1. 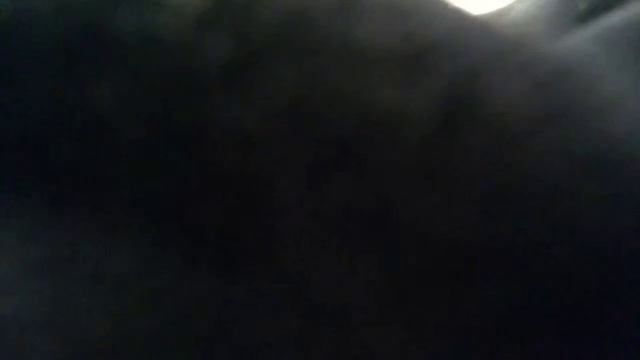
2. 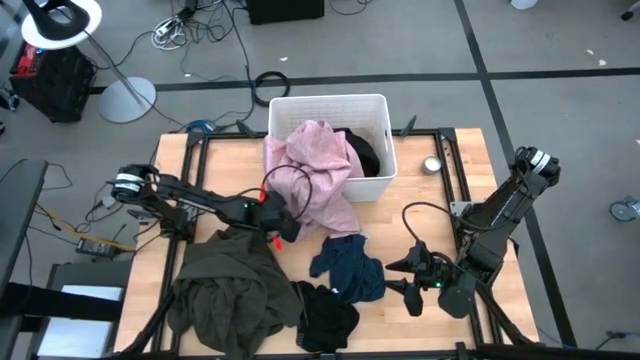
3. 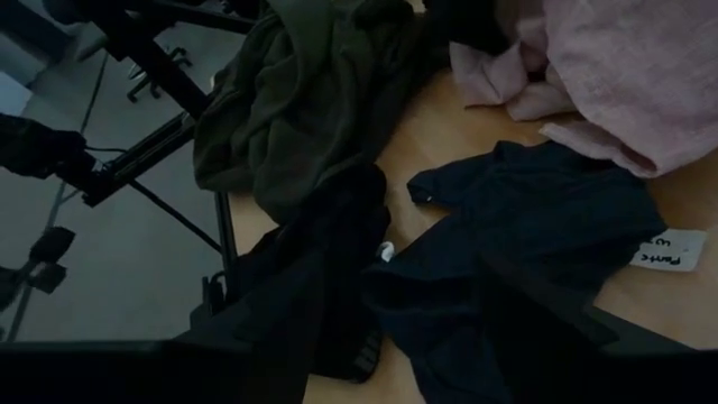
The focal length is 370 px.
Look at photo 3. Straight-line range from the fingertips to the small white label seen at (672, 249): twenty-five centimetres.
